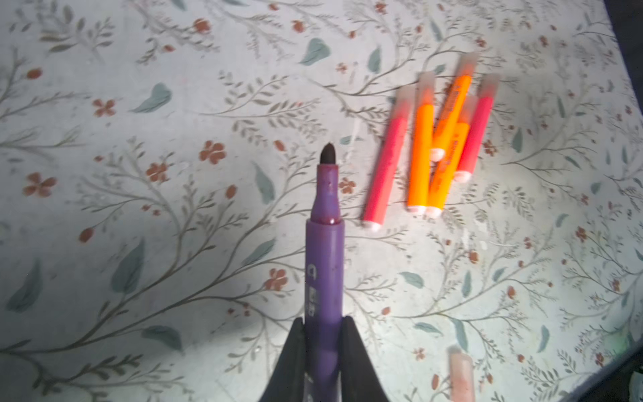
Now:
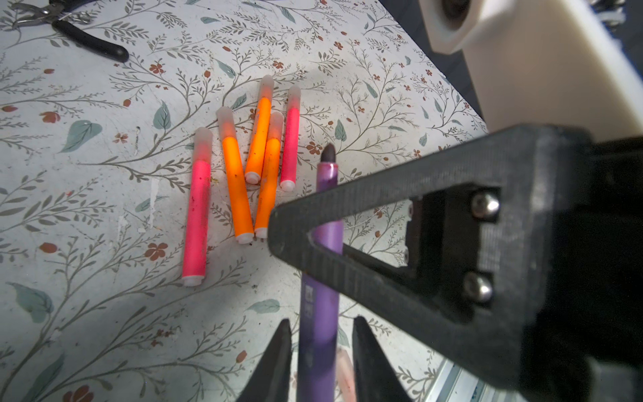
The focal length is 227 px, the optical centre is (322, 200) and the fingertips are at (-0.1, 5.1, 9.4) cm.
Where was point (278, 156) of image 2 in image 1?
[463, 143]
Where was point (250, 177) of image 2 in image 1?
[437, 154]
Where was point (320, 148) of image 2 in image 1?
[495, 150]
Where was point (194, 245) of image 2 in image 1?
[383, 197]
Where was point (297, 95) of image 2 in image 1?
[494, 85]
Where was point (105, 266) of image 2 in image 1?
[311, 180]
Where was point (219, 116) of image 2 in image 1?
[422, 79]
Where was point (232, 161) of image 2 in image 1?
[425, 130]
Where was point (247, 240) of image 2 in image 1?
[418, 213]
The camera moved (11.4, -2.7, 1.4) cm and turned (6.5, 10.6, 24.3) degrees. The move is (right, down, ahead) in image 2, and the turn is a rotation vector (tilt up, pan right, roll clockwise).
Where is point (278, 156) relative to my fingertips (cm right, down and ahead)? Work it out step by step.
Match in image 1: (463, 143)
Lens distortion: small
Without the rotation = (463, 143) rotated by (-6.5, -10.6, -24.3) degrees = (382, 134)
Disparity in x = 382 − 278 = 104 px
Pixels from centre = 382 − 322 = 60 px
Depth = (focal length × move right − pixels from centre × move ahead) ÷ disparity = (227 × 11.4 − 60 × 1.4) ÷ 104 = (2587.8 − 84) ÷ 104 = 2503.8 ÷ 104 = 24.1 cm
Right of the camera ≈ -4.7 cm
Down from the camera ≈ -4.4 cm
From the fingertips = (right, down, depth) − fingertips = (-4.7, -4.4, 24.1) − (-0.1, 5.1, 9.4) = (-4.6, -9.5, 14.7) cm
Between the fingers? no
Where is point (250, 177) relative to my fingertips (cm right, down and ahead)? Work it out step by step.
Match in image 1: (437, 154)
Lens distortion: small
Without the rotation = (437, 154) rotated by (-6.5, -10.6, -24.3) degrees = (366, 151)
Disparity in x = 366 − 250 = 116 px
Pixels from centre = 366 − 322 = 44 px
Depth = (focal length × move right − pixels from centre × move ahead) ÷ disparity = (227 × 11.4 − 44 × 1.4) ÷ 116 = (2587.8 − 61.6) ÷ 116 = 2526.2 ÷ 116 = 21.8 cm
Right of the camera = (x − centre x) × depth ÷ focal length = (250 − 322) × 21.8 ÷ 227 = -6.9 cm
Down from the camera = (y − centre y) × depth ÷ focal length = (177 − 200) × 21.8 ÷ 227 = -2.2 cm
From the fingertips = (right, down, depth) − fingertips = (-6.9, -2.2, 21.8) − (-0.1, 5.1, 9.4) = (-6.8, -7.3, 12.4) cm
Between the fingers? no
